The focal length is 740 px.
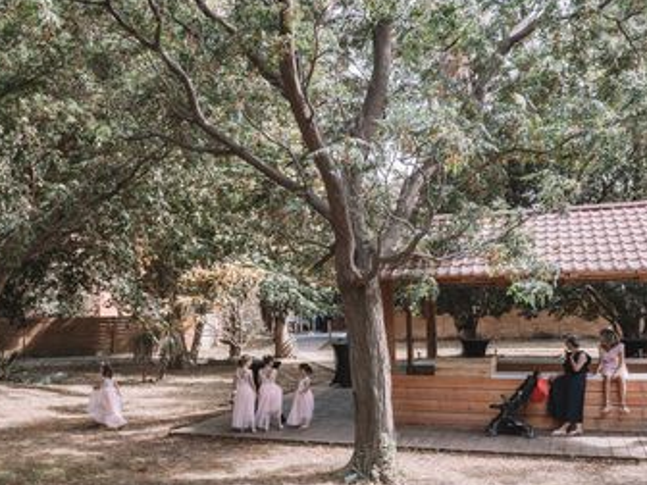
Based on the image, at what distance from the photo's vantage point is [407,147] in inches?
327

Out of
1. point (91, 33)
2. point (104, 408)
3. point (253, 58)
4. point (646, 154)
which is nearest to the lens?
point (253, 58)

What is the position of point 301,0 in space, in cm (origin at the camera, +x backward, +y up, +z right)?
(-886, 281, -29)

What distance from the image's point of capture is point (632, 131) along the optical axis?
369 inches

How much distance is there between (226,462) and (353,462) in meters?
2.13

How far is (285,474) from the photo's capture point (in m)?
9.64

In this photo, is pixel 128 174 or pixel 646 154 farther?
pixel 646 154

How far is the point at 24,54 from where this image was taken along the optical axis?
11.0 meters

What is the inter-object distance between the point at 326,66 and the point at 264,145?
4.55 ft

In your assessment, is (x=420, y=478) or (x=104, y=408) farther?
(x=104, y=408)

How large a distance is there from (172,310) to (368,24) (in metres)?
12.3

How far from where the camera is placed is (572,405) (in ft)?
39.2

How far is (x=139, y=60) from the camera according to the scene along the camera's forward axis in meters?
11.7

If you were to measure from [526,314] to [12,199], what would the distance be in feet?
52.5

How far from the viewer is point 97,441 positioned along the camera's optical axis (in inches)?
468

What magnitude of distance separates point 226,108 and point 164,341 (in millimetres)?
11073

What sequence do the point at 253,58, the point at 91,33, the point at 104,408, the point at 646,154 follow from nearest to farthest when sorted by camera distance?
1. the point at 253,58
2. the point at 91,33
3. the point at 104,408
4. the point at 646,154

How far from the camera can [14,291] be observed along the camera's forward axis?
22.2 meters

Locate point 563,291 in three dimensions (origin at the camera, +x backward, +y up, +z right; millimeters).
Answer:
(-22456, -1478, 6938)

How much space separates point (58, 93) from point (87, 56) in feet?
3.87

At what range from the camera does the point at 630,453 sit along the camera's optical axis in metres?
10.5

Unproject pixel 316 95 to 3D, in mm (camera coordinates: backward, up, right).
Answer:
(-10127, 1962, -119)

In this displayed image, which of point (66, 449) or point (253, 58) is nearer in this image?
point (253, 58)
